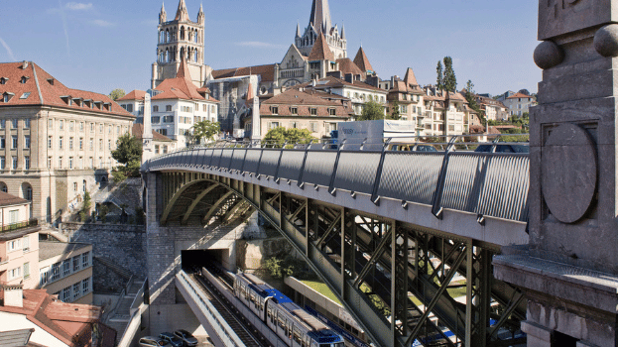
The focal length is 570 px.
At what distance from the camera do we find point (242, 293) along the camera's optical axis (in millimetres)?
37529

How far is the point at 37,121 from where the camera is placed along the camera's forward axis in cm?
6898

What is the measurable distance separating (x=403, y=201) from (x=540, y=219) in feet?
17.3

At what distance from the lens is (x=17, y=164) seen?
69.8 m

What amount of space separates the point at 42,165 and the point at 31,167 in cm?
153

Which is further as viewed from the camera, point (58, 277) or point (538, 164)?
point (58, 277)

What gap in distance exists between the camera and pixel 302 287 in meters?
47.3

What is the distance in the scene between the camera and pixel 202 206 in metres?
49.6

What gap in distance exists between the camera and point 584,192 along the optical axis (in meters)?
5.89

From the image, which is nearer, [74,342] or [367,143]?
[367,143]

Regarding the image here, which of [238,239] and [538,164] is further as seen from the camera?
[238,239]

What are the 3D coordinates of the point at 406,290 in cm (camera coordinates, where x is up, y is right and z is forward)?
(-254, 209, 1232)

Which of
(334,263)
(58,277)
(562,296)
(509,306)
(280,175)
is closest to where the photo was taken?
(562,296)

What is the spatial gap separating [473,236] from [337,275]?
25.3 ft

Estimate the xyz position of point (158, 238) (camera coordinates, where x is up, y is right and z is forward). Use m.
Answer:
(-5.81, -13.49, 50.33)

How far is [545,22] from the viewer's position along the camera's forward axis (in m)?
6.41

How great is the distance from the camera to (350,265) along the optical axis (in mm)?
16158

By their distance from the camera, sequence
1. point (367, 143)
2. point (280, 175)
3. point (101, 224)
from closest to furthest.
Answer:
point (367, 143)
point (280, 175)
point (101, 224)

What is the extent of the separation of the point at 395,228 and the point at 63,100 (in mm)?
70903

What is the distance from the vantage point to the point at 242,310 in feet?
120

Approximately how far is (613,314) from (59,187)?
72.3m

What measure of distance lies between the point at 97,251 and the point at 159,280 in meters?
13.2

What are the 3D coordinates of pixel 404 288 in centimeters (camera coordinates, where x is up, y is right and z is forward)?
(-247, 205, 1232)
